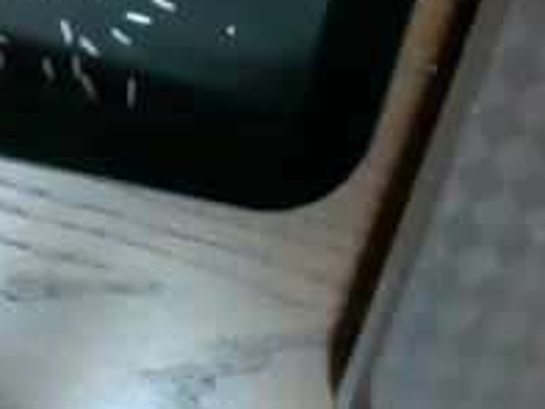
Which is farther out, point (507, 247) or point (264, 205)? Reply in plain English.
The farther one is point (507, 247).
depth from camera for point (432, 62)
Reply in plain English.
Depth: 26.4 cm.
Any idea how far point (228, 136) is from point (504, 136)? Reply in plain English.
They're about 8.4 cm apart.
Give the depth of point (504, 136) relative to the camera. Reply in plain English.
Point (504, 136) sits about 27.1 cm away.
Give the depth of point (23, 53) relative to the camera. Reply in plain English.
23.8 cm or so.
